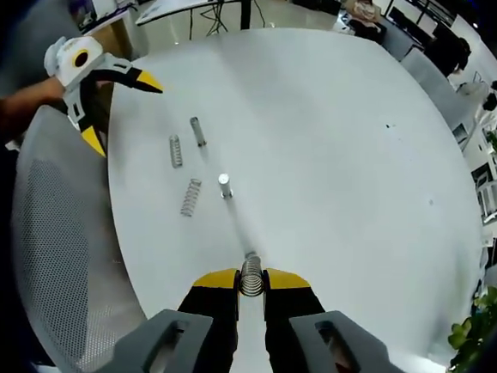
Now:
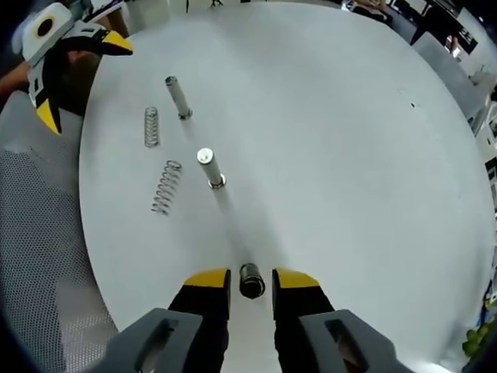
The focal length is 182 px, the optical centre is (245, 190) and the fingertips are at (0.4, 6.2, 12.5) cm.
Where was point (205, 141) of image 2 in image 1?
[219, 163]
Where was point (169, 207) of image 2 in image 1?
[193, 212]
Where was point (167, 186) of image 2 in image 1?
[192, 196]
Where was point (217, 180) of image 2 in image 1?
[227, 192]
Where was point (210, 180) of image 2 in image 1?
[223, 192]
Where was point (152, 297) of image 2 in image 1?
[177, 284]
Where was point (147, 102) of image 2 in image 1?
[169, 129]
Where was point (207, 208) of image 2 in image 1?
[220, 214]
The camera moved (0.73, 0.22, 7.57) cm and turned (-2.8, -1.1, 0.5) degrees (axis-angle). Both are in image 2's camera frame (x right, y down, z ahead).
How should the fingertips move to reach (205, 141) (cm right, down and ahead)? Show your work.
Match in image 1: (219, 163)
Lens distortion: too large to triangulate
Depth ≈ 18.2 cm
Right of the camera ≈ -4.2 cm
Down from the camera ≈ -5.1 cm
Offset = (right, down, depth) − fingertips = (-4.2, -5.1, 18.2) − (0.4, 6.2, 12.5) = (-4.6, -11.3, 5.7) cm
If I closed now, would that point be between the fingertips? no
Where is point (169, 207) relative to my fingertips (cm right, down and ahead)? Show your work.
Match in image 1: (193, 212)
Lens distortion: too large to triangulate
Depth ≈ 16.4 cm
Right of the camera ≈ -7.3 cm
Down from the camera ≈ 1.6 cm
Offset = (right, down, depth) − fingertips = (-7.3, 1.6, 16.4) − (0.4, 6.2, 12.5) = (-7.7, -4.6, 3.9) cm
If I closed now, would that point be between the fingertips? no
